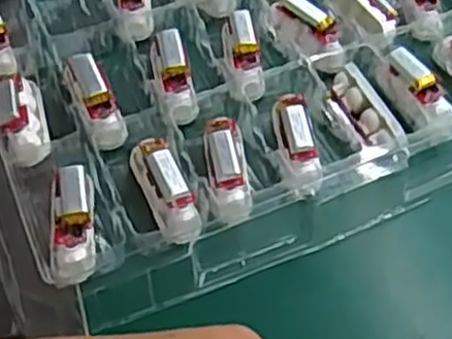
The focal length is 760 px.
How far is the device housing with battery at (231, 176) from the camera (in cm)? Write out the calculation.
Opposite edges: (216, 118), (235, 223)
Real size ≈ 5.6 cm
Apparent size = √((235 − 216)² + (223 − 118)²) = 107 px
Depth = focal length × real size / apparent size = 760 × 5.6 / 107 = 39.8 cm
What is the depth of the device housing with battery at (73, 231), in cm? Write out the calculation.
Opposite edges: (73, 164), (73, 284)
Real size ≈ 5.9 cm
Apparent size = 284 − 164 = 120 px
Depth = focal length × real size / apparent size = 760 × 5.9 / 120 = 37.4 cm
